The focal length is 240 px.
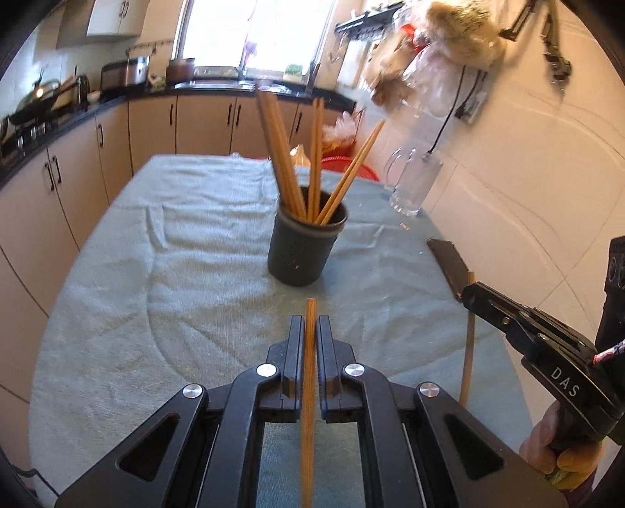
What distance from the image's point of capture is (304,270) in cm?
28.7

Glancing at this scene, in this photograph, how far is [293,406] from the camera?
68 mm

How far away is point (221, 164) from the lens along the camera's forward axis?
1.604 feet

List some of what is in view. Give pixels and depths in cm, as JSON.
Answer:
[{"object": "dark holder", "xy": [307, 242], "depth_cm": 25.3}]

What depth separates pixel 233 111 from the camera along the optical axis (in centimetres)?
116.0

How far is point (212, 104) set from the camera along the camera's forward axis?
1.097 metres

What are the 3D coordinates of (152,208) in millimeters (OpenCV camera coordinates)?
(-266, -87, 332)

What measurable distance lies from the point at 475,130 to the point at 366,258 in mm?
537

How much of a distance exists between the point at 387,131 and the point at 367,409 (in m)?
1.120

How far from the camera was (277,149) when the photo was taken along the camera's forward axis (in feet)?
0.795

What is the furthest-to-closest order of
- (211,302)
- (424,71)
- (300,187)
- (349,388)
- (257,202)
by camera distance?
1. (424,71)
2. (257,202)
3. (300,187)
4. (211,302)
5. (349,388)

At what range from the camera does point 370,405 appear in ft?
0.201

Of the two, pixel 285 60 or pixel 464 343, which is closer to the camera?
pixel 464 343

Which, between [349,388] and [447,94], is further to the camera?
[447,94]

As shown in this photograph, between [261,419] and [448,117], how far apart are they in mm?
837

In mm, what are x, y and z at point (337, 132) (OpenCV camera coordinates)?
(144, -686, 1159)

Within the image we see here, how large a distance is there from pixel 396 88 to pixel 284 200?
948 millimetres

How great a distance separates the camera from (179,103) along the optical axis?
1032 millimetres
